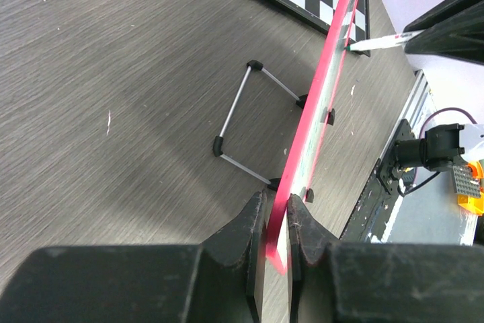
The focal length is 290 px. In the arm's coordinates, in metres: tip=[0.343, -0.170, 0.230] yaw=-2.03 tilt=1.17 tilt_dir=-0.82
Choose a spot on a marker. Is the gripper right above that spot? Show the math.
Marker: at (393, 40)
Spot straight below the gripper: (149, 205)
Offset right in the picture ≈ 0.136 m
Offset up in the picture ≈ 0.144 m
Picture right, in the arm's axes = (cos(yaw), sin(yaw)) = (cos(-2.03), sin(-2.03)) = (-0.443, -0.896)
Picture up, in the arm's axes = (-sin(yaw), cos(yaw)) = (0.896, -0.443)
Move = offset right * picture right + offset up * picture up = 0.136 * (-0.443, -0.896) + 0.144 * (0.896, -0.443) = (0.069, -0.186) m
New position = tip + move = (0.343, -0.170) + (0.069, -0.186) = (0.412, -0.356) m
Length of the move = sqrt(0.069^2 + (-0.186)^2) = 0.198 m
Lined up (within 0.02 m)? 0.198 >= 0.02, so no
